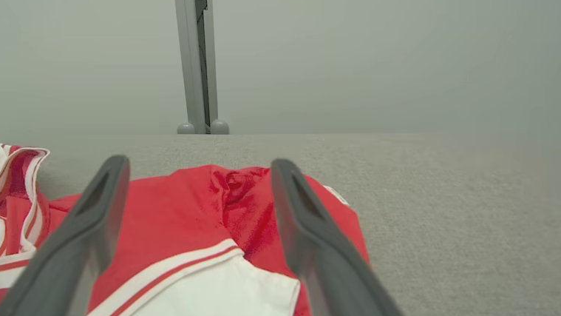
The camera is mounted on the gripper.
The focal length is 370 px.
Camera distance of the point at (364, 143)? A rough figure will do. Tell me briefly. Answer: Its depth is about 45 centimetres.
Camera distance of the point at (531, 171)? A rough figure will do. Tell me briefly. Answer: Its depth is about 41 centimetres.
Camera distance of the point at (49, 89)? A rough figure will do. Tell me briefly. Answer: Its depth is about 69 centimetres.
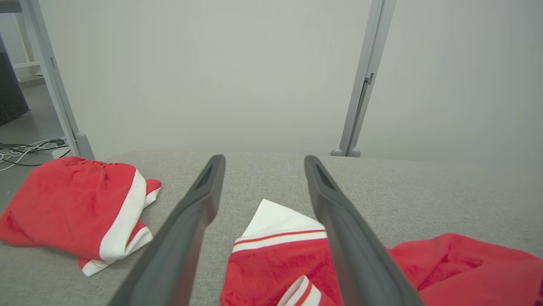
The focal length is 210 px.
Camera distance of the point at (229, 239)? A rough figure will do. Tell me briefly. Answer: Its depth is about 24 centimetres.
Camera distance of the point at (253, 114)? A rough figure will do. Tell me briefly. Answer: Its depth is about 70 centimetres.
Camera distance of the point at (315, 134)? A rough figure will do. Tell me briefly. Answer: Its depth is about 72 centimetres.
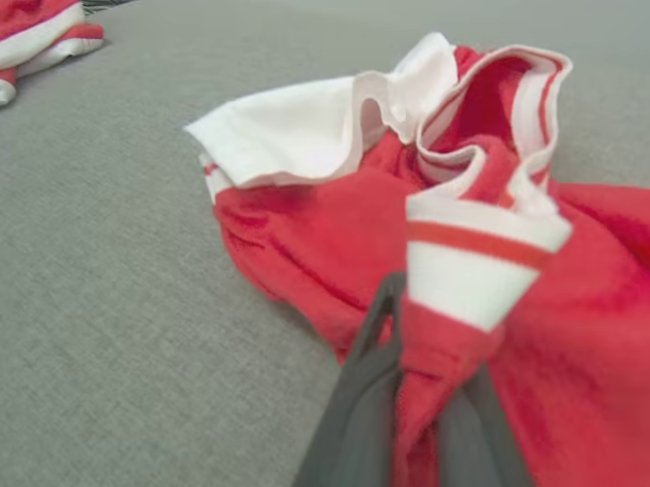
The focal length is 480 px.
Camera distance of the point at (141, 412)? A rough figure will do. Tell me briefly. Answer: Its depth is about 16 centimetres.
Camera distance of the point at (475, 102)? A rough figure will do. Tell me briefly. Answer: Its depth is about 18 centimetres.
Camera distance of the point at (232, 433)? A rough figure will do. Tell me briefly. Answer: Its depth is about 15 centimetres.
